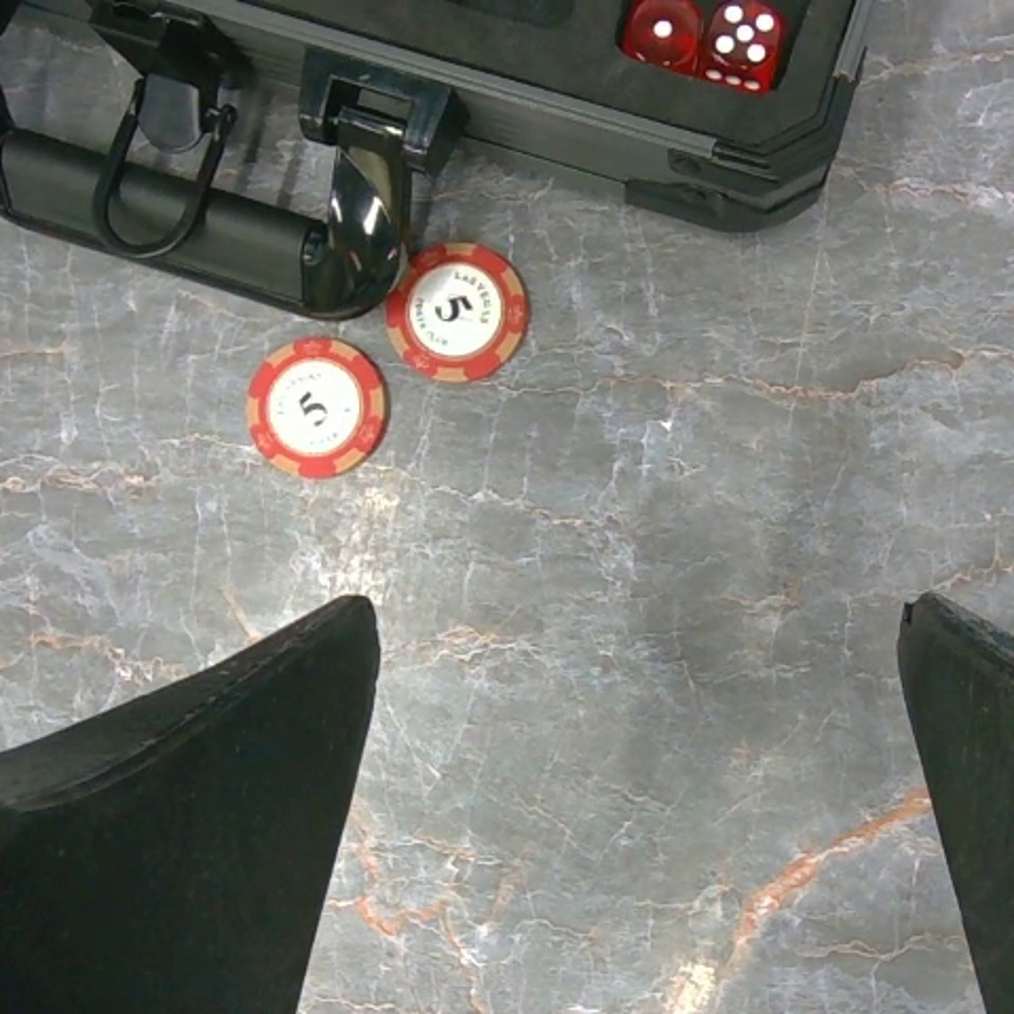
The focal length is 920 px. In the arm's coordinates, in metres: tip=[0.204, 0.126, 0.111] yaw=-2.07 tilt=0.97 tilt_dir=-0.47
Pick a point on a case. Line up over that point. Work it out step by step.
Case: pixel (417, 74)
Going straight down, the gripper lands at: (657, 599)
Error right in the image ≈ -0.054 m
Error up in the image ≈ 0.122 m
Image right, in the arm's axes = (cos(yaw), sin(yaw)) = (cos(-2.07), sin(-2.07)) = (-0.479, -0.878)
Image up, in the arm's axes = (-sin(yaw), cos(yaw)) = (0.878, -0.479)
Move = error right × image right + error up × image up = -0.054 × (-0.479, -0.878) + 0.122 × (0.878, -0.479) = (0.133, -0.011) m
Target = tip + move = (0.204, 0.126) + (0.133, -0.011) = (0.337, 0.115) m
Length of the move = √(0.133² + (-0.011)²) = 0.133 m
Already lined up (within 0.02 m)? 0.133 ≥ 0.02, so no
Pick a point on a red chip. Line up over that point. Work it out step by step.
Red chip: pixel (455, 307)
Going straight down, the gripper lands at: (657, 599)
Error right in the image ≈ -0.057 m
Error up in the image ≈ 0.082 m
Image right, in the arm's axes = (cos(yaw), sin(yaw)) = (cos(-2.07), sin(-2.07)) = (-0.479, -0.878)
Image up, in the arm's axes = (-sin(yaw), cos(yaw)) = (0.878, -0.479)
Move = error right × image right + error up × image up = -0.057 × (-0.479, -0.878) + 0.082 × (0.878, -0.479) = (0.099, 0.011) m
Target = tip + move = (0.204, 0.126) + (0.099, 0.011) = (0.303, 0.137) m
Length of the move = √(0.099² + 0.011²) = 0.100 m
Already lined up (within 0.02 m)? 0.100 ≥ 0.02, so no
